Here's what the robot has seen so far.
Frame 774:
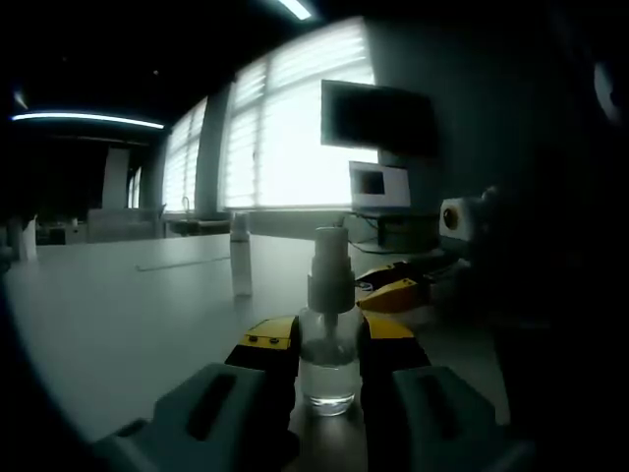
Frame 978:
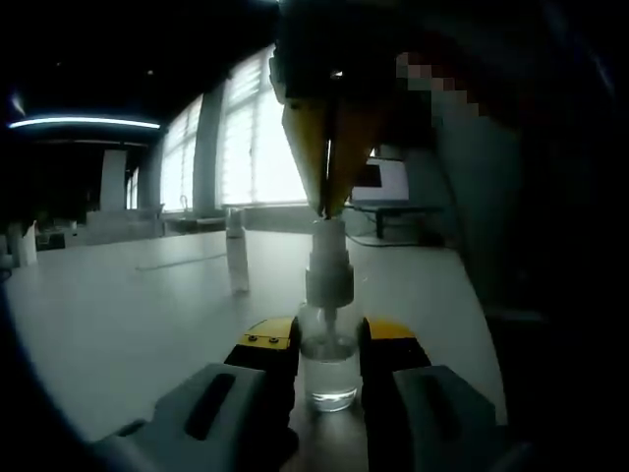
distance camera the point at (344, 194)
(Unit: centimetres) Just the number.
9.2
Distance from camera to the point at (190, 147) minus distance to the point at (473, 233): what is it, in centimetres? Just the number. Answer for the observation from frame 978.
118.1
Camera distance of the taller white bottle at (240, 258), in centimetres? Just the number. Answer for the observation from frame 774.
27.5
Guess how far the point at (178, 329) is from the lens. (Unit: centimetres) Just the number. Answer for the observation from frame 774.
16.0
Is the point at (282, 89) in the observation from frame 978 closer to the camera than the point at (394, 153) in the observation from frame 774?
yes
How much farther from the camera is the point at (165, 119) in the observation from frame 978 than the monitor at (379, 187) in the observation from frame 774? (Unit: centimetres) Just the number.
156.2
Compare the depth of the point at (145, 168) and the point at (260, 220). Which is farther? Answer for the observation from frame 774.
point at (145, 168)
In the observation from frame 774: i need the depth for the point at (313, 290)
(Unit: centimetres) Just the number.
9.3
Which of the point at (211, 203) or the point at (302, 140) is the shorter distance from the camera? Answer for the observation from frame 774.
point at (302, 140)
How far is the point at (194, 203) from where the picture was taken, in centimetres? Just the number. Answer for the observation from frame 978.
197.0
